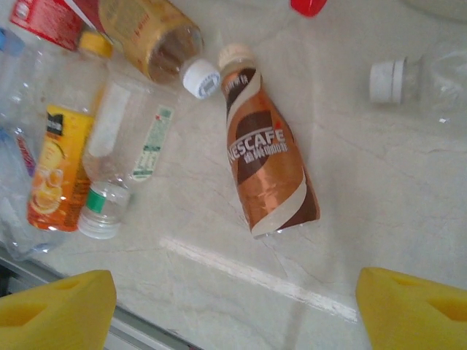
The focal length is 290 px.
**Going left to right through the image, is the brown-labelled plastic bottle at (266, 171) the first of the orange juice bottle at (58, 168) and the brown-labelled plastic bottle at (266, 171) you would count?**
no

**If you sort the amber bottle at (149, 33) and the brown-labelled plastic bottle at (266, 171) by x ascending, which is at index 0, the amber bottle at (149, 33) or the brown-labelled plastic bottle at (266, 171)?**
the amber bottle

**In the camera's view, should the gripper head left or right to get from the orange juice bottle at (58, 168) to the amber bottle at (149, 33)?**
right

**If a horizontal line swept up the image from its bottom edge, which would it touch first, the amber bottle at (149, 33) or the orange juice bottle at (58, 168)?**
the orange juice bottle

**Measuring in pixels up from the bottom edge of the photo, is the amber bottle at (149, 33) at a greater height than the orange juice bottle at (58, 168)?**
yes

